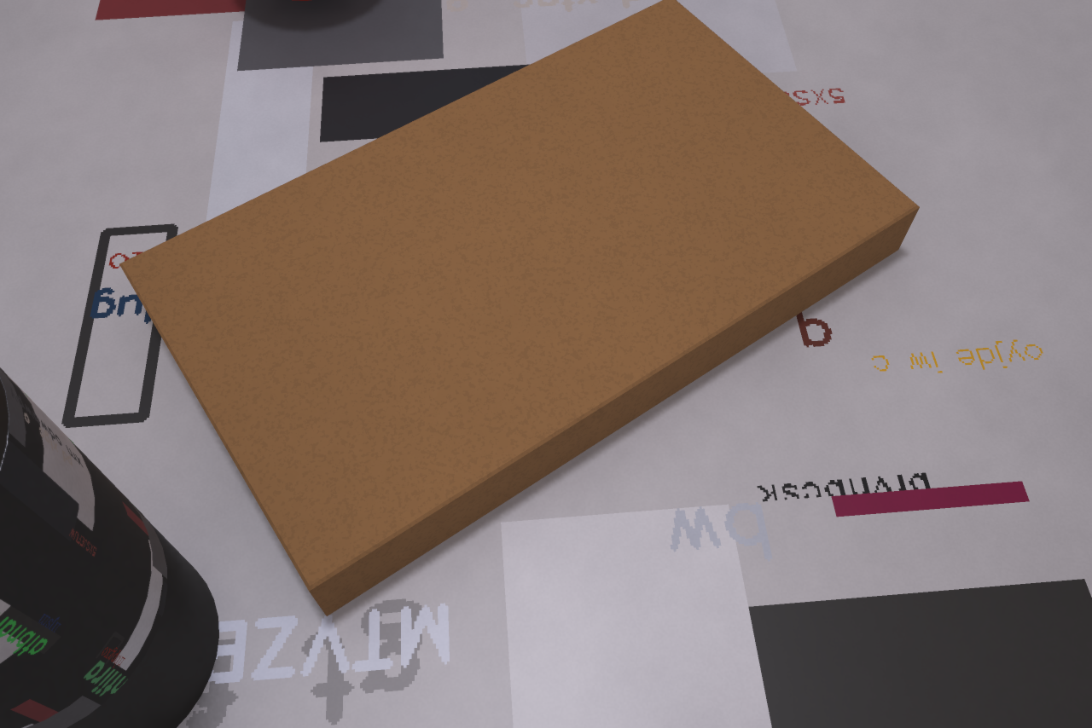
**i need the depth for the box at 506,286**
28.4 centimeters, roughly.

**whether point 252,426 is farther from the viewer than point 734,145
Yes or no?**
No.

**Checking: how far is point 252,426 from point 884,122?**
My estimate is 24.7 centimeters.

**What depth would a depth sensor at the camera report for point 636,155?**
The camera is 31.0 centimeters from point 636,155.

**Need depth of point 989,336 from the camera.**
Somewhere near 30.1 centimeters.

